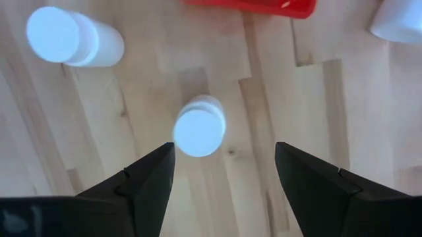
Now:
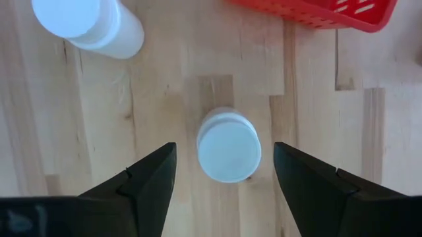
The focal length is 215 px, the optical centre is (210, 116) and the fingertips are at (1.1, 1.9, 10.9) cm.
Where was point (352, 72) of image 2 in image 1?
[309, 48]
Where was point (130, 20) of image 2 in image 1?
[108, 34]
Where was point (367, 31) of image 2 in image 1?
[301, 18]
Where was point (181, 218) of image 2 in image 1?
[181, 191]
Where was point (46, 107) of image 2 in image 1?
[56, 114]
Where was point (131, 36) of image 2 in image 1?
[111, 49]
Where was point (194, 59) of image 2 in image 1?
[169, 57]
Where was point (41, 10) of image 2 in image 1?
[37, 45]
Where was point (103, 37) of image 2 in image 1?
[88, 54]
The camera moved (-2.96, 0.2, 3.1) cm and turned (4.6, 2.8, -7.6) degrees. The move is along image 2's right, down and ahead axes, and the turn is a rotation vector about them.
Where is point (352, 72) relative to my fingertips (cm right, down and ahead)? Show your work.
In image 1: (309, 48)
Lens distortion: small
With the camera's turn undone = (309, 48) rotated by (-4.6, -2.8, 7.6) degrees = (301, 80)
Disparity in x = 301 − 352 = -51 px
Pixels from centre = 301 − 210 = 91 px
Depth = (focal length × move right − pixels from centre × move ahead) ÷ disparity = (215 × (-2.96) − 91 × 3.1) ÷ (-51) = (-636.4 − 282.1) ÷ (-51) = -918.5 ÷ (-51) = 18.0 cm
Right of the camera = (x − centre x) × depth ÷ focal length = (352 − 210) × 18.0 ÷ 215 = 11.9 cm
Down from the camera = (y − centre y) × depth ÷ focal length = (72 − 116) × 18.0 ÷ 215 = -3.7 cm
Offset = (right, down, depth) − fingertips = (11.9, -3.7, 18.0) − (1.1, 1.9, 10.9) = (10.8, -5.6, 7.1) cm
Between the fingers? no
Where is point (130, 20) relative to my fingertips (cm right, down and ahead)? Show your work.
In image 1: (108, 34)
Lens distortion: small
With the camera's turn undone = (108, 34) rotated by (-4.6, -2.8, 7.6) degrees = (109, 38)
Disparity in x = 109 − 130 = -21 px
Pixels from centre = 109 − 210 = -101 px
Depth = (focal length × move right − pixels from centre × move ahead) ÷ disparity = (215 × (-2.96) − (-101) × 3.1) ÷ (-21) = (-636.4 − (-313.1)) ÷ (-21) = -323.3 ÷ (-21) = 15.4 cm
Right of the camera = (x − centre x) × depth ÷ focal length = (130 − 210) × 15.4 ÷ 215 = -5.7 cm
Down from the camera = (y − centre y) × depth ÷ focal length = (20 − 116) × 15.4 ÷ 215 = -6.9 cm
Offset = (right, down, depth) − fingertips = (-5.7, -6.9, 15.4) − (1.1, 1.9, 10.9) = (-6.8, -8.8, 4.5) cm
Between the fingers? no
